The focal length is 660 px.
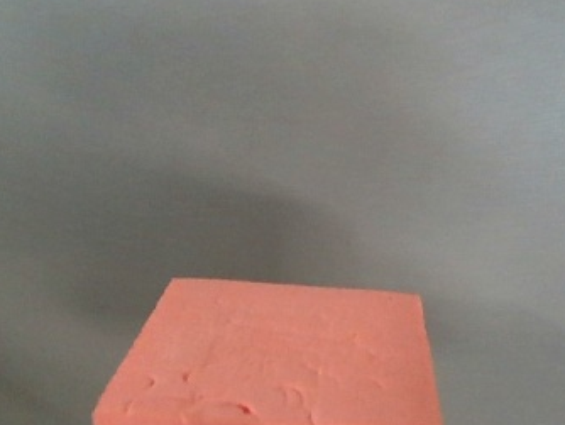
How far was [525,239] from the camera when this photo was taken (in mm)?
232

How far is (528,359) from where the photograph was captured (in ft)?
0.79

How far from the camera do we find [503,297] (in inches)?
9.35

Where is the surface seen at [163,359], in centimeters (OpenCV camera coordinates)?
(-2.3, 2.8, 12.8)

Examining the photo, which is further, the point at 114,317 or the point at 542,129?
the point at 114,317

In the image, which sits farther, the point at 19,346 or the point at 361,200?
the point at 19,346

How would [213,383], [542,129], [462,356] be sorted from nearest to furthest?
[213,383] < [542,129] < [462,356]

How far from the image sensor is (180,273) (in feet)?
0.86

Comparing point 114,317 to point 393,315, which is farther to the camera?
point 114,317

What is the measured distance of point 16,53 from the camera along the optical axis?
25.5 cm

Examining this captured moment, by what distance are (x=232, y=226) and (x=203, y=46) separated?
0.07 meters

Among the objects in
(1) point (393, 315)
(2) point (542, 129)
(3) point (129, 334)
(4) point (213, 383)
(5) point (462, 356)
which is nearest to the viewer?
(4) point (213, 383)

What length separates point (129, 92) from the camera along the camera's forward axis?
251 mm

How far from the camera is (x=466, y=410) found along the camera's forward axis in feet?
0.82

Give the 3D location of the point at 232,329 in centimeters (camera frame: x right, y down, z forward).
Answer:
(-1.0, 2.5, 13.8)

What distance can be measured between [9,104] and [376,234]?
0.495 feet

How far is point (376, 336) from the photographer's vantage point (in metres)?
0.14

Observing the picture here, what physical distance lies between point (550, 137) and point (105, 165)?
6.54 inches

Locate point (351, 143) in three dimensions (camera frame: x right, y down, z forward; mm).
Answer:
(25, -25, 238)

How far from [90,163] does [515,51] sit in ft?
0.54

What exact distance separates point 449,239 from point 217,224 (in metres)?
0.09

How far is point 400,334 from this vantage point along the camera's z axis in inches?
5.38

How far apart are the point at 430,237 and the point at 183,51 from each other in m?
0.11
